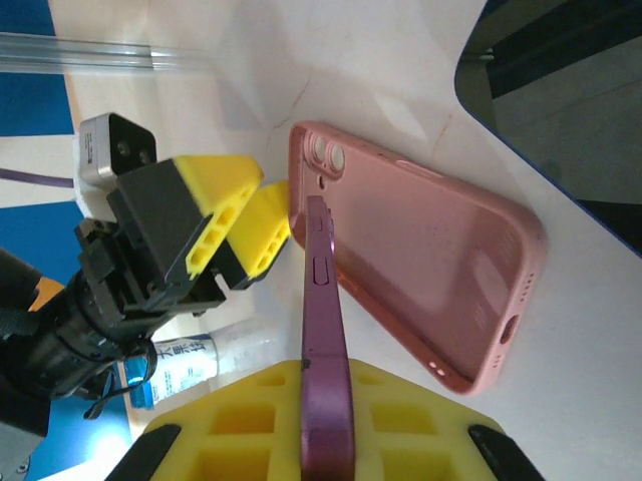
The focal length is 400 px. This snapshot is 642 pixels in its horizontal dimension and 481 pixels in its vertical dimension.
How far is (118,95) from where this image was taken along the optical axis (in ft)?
2.22

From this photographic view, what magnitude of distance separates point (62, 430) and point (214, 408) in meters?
0.70

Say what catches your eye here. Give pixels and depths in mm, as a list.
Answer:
- purple phone [322,332]: 79 mm

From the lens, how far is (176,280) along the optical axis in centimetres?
18.9

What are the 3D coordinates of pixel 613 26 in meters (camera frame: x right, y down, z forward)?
(0.065, -0.047, 0.086)

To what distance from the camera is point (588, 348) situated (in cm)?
11.0

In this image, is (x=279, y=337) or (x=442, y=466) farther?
(x=279, y=337)

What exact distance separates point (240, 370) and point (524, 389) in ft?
1.24

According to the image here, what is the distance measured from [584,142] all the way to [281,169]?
0.20 meters

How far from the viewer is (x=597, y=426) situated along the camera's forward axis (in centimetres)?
11.1

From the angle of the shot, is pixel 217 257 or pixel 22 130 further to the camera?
pixel 22 130

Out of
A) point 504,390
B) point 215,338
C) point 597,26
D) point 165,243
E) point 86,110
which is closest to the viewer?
point 597,26

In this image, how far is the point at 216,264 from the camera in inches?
10.12

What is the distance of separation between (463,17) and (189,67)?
389 millimetres

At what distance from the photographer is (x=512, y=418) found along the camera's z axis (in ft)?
0.45

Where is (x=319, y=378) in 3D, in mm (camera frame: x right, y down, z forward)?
(0, 23, 67)

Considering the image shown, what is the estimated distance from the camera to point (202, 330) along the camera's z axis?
634mm

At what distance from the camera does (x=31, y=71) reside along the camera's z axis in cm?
61.3
